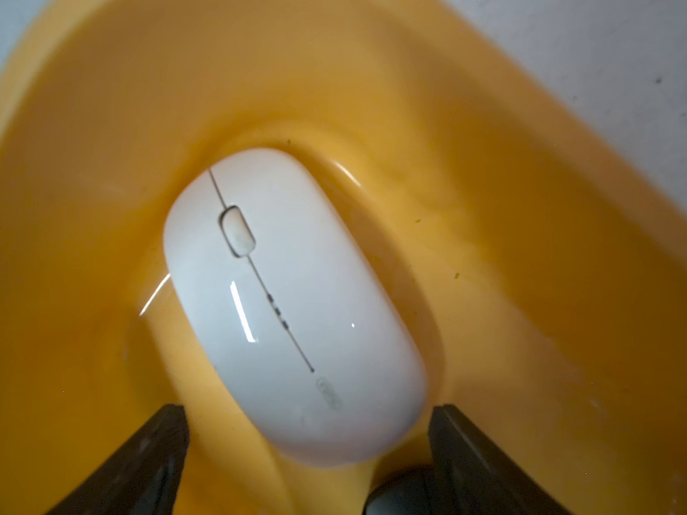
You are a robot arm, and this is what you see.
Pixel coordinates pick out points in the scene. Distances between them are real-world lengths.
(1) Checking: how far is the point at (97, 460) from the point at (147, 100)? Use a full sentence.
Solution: Measured point to point, the point at (97, 460) and the point at (147, 100) are 4.7 inches apart.
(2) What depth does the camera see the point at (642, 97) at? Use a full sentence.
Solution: The range from the camera to the point at (642, 97) is 4.4 inches.
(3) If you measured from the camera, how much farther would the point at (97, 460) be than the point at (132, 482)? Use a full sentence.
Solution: Taking the point at (132, 482) as the reference, the point at (97, 460) is farther away by 1.4 inches.
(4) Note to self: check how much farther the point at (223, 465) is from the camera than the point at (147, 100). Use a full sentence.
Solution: The difference in camera distance, the point at (223, 465) minus the point at (147, 100), is 2.5 inches.
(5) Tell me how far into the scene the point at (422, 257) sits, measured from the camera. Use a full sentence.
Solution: Judging by eye, the point at (422, 257) is 4.5 inches from the camera.
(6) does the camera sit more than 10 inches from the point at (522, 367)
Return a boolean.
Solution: false
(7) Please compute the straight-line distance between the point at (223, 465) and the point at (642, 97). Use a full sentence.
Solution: The distance separating the point at (223, 465) and the point at (642, 97) is roughly 8.3 inches.
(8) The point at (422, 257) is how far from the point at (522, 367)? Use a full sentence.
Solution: The Euclidean distance from the point at (522, 367) to the point at (422, 257) measures 2.3 inches.
